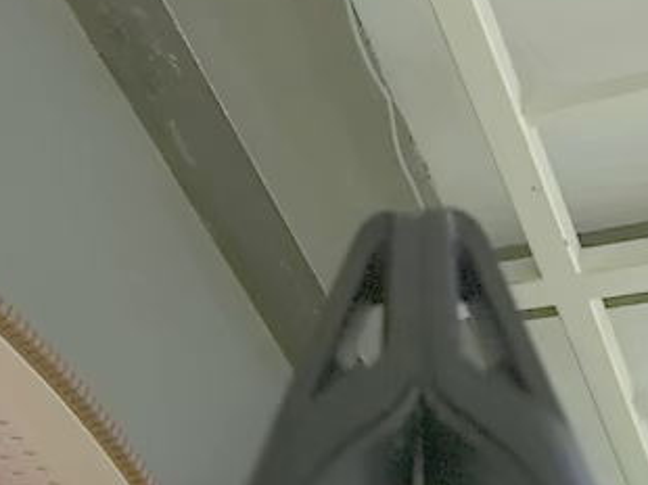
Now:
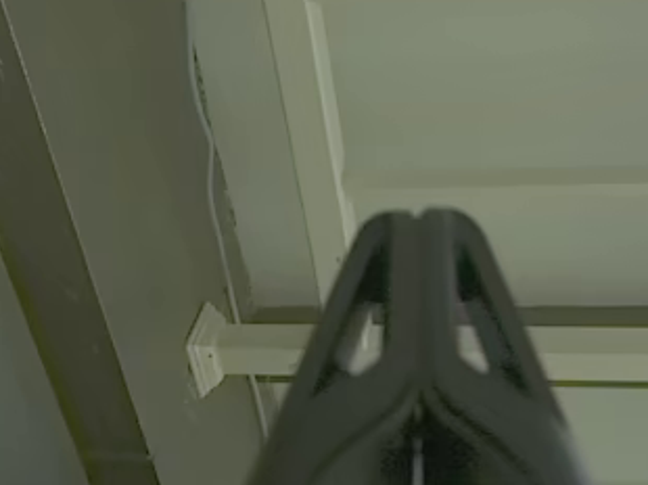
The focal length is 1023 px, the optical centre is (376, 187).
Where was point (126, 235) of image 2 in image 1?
[322, 201]
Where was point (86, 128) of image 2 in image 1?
[264, 105]
